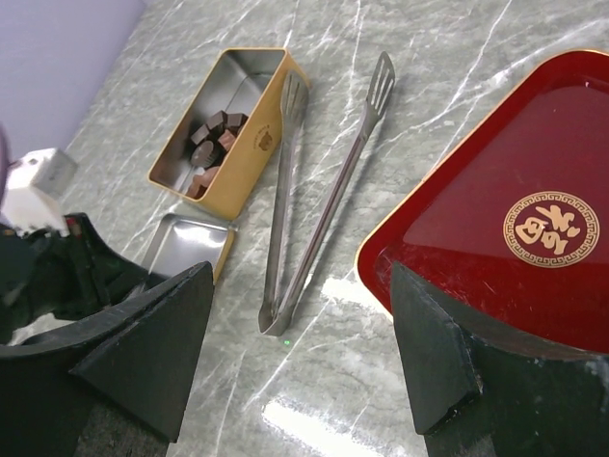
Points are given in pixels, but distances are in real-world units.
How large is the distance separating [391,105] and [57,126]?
661 mm

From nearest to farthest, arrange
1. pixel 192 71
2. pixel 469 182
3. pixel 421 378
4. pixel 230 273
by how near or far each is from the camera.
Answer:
pixel 421 378
pixel 469 182
pixel 230 273
pixel 192 71

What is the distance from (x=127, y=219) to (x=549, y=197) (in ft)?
1.59

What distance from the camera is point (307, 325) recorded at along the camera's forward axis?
12.48 inches

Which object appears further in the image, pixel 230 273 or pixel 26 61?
pixel 26 61

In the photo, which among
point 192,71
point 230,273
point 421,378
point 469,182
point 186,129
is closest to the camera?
point 421,378

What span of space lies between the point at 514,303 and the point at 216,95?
0.41m

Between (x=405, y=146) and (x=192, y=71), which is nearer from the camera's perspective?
(x=405, y=146)

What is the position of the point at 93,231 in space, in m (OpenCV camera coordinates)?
(-0.197, 0.003, 0.357)

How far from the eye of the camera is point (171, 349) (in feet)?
0.36

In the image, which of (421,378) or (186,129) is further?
(186,129)

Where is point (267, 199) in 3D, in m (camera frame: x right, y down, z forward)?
(-0.039, -0.031, 0.398)

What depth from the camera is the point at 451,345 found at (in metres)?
0.08

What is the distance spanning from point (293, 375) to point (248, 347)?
0.05 meters

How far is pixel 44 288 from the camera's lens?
309 mm

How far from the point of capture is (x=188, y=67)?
0.60m

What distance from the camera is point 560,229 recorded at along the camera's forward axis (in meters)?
0.25

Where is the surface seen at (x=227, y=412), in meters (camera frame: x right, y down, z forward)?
(-0.065, 0.156, 0.323)

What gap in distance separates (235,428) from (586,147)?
1.121 ft

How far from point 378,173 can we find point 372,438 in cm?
21.1

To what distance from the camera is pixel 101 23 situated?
2.489 ft

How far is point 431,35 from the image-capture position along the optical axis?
37.2cm

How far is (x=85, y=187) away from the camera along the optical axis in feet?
2.02
